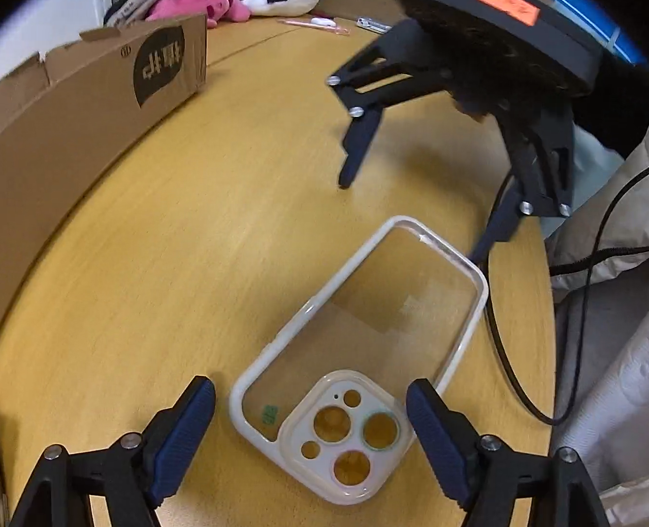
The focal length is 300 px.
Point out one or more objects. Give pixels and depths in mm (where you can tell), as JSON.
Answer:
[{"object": "cardboard box", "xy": [41, 167]}, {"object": "wooden bench", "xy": [221, 234], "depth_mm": 157}, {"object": "clear phone case", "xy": [356, 351]}]

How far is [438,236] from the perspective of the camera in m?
0.176

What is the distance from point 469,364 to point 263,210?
144 millimetres

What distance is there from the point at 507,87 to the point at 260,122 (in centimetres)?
18.4

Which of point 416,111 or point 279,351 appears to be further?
point 416,111

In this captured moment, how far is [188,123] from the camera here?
21.4 cm

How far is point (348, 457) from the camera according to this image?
0.331ft

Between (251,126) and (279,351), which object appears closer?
(279,351)

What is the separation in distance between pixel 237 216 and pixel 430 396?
0.135 metres

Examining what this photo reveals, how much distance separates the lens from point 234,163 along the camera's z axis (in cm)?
19.1

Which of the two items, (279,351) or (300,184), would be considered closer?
(279,351)

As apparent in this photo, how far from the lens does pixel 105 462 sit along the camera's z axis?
0.050m

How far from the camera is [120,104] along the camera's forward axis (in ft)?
0.498

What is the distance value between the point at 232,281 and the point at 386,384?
90 mm

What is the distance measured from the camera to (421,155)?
0.234 m

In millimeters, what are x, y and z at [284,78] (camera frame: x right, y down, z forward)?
(-40, -207, 284)

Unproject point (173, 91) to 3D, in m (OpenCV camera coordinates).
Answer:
(-0.126, -0.154, 0.203)

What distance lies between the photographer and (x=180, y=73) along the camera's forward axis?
0.199 m
